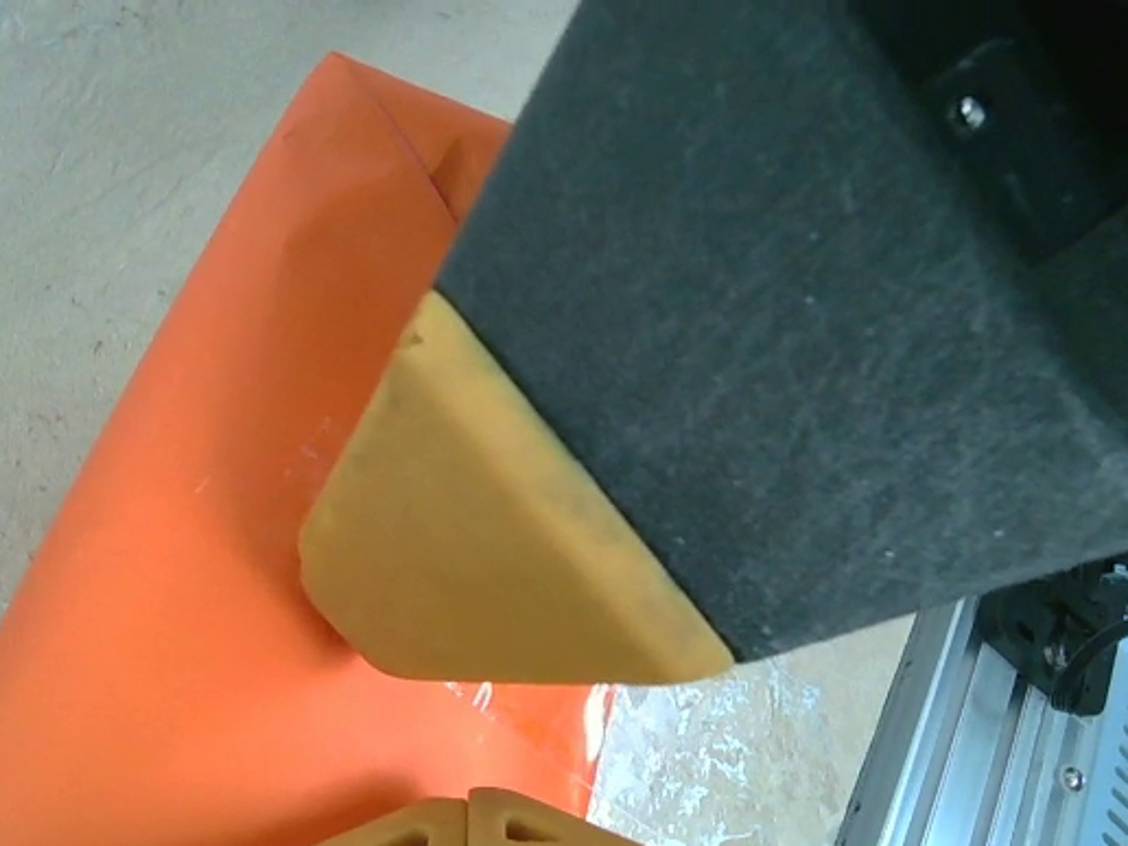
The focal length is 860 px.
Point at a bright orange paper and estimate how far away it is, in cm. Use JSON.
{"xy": [167, 726], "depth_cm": 8.5}
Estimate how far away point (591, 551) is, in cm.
6.2
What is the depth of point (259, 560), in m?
0.094
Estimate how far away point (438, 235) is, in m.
0.120
